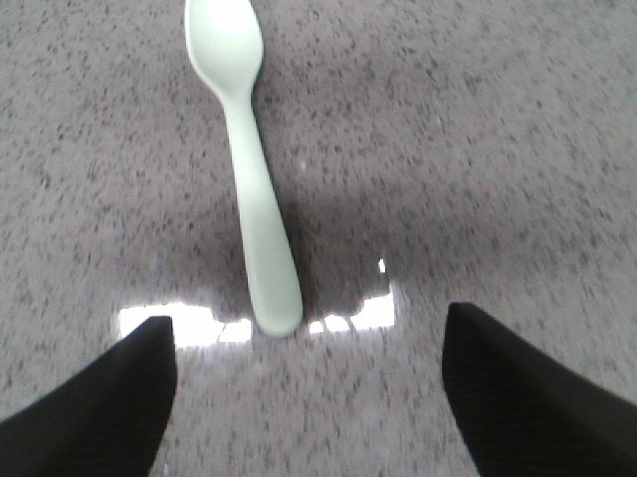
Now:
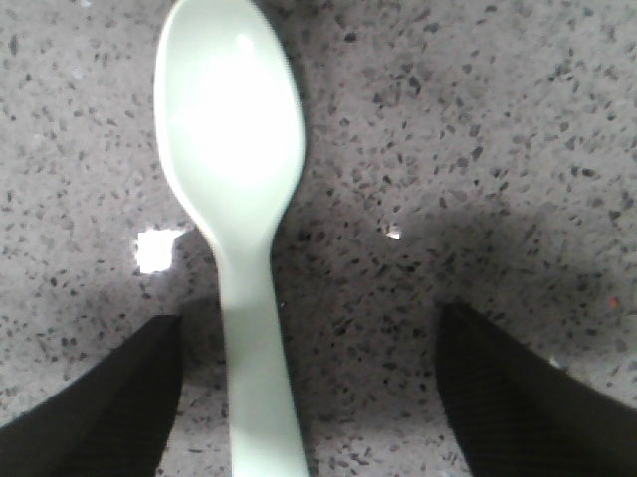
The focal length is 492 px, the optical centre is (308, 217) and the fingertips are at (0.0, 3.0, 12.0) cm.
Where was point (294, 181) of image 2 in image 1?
[259, 57]
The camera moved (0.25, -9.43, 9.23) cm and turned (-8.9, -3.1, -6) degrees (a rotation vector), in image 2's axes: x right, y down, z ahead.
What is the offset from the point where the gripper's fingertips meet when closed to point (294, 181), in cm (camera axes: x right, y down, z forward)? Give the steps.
Match in image 1: (259, 57)
Lens distortion: small
Without the rotation = (259, 57) rotated by (8.9, 3.1, 6) degrees = (306, -35)
Parallax in y = -35 - 181 = -216 px
Pixels from centre = -35 - 217 = -252 px
Depth = (focal length * move down - pixels from centre * move ahead) / parallax = (492 * (-9.43) - (-252) * 9.23) / (-216) = (-4639.56 - (-2325.96)) / (-216) = -2313.6 / (-216) = 10.7 cm
Right of the camera = (x - centre x) * depth / focal length = (294 - 308) * 10.7 / 492 = -0.3 cm
Down from the camera = (y - centre y) * depth / focal length = (181 - 217) * 10.7 / 492 = -0.8 cm
From the fingertips = (right, down, depth) - fingertips = (-0.3, -0.8, 10.7) - (0.0, 3.0, 12.0) = (-0.3, -3.8, -1.3) cm
Would the fingertips close on that exact spot? no
